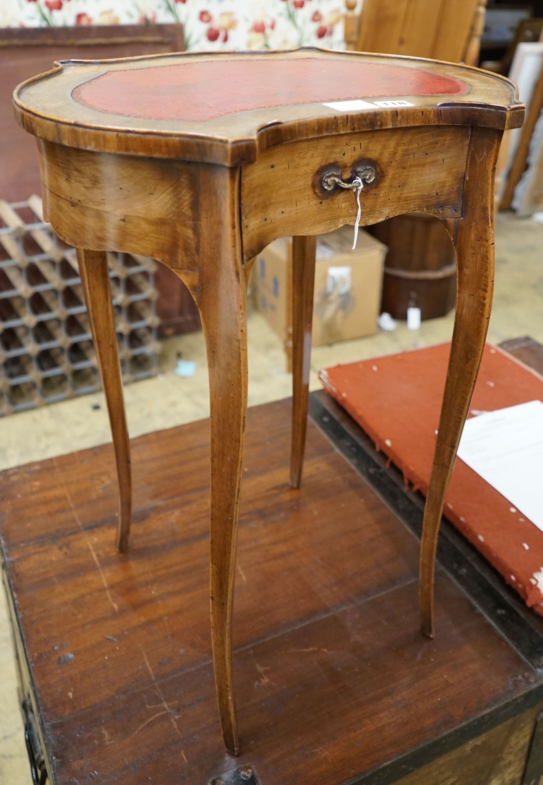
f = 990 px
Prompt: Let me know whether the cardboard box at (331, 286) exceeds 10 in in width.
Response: yes

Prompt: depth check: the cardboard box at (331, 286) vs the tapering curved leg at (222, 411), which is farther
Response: cardboard box

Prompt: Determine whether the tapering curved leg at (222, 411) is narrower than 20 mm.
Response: no

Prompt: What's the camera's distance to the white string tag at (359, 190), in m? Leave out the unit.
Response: 1.081

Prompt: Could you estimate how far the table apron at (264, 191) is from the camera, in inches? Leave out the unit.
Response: 40.3

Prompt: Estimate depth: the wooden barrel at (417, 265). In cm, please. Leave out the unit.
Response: 279.7

